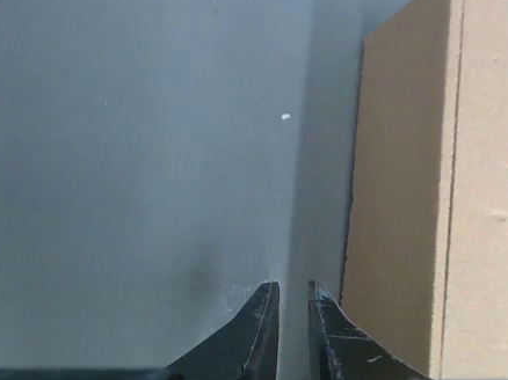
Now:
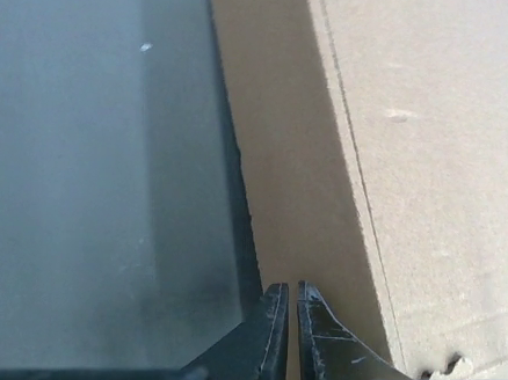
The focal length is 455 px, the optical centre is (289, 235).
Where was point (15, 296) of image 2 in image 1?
[140, 319]
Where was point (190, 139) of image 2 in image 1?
[309, 203]
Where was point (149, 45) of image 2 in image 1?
[289, 114]
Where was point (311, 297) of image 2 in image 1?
on the gripper
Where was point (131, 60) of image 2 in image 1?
[271, 128]
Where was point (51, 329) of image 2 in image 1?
[162, 353]
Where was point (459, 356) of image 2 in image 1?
out of view
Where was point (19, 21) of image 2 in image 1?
[189, 88]
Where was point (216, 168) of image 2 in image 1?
[326, 232]
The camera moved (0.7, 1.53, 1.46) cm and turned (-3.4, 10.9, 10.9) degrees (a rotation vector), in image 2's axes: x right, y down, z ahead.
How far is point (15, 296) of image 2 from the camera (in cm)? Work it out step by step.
In image 1: (140, 319)
Lens distortion: small
Corrected for the turn = (140, 319) rotated by (3.4, -10.9, -10.9) degrees = (58, 334)
Disparity in x = 58 − 15 = 43 px
Pixels from centre = 58 − 289 = -231 px
Depth = (focal length × move right − pixels from centre × move ahead) / disparity = (455 × 0.7 − (-231) × 1.46) / 43 = (318.5 − (-337.26)) / 43 = 655.76 / 43 = 15.3 cm
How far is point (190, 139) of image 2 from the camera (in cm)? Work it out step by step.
In image 1: (309, 203)
Lens distortion: small
Corrected for the turn = (309, 203) rotated by (3.4, -10.9, -10.9) degrees = (213, 180)
Disparity in y = 180 − 139 = 41 px
Pixels from centre = 180 − 235 = -55 px
Depth = (focal length × move down − pixels from centre × move ahead) / disparity = (455 × 1.53 − (-55) × 1.46) / 41 = (696.15 − (-80.3)) / 41 = 776.45 / 41 = 18.9 cm
